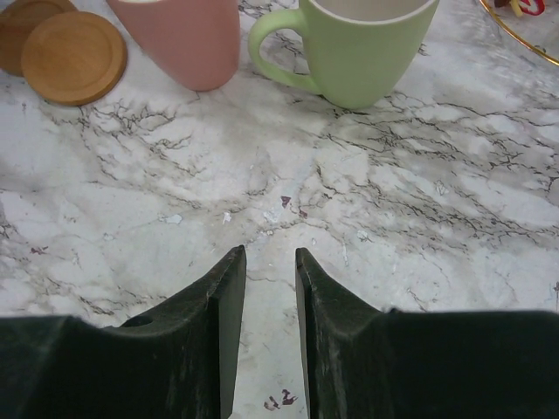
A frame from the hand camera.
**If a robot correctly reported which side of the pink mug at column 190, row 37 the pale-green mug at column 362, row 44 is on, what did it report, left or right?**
right

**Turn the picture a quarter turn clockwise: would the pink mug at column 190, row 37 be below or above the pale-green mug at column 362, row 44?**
above

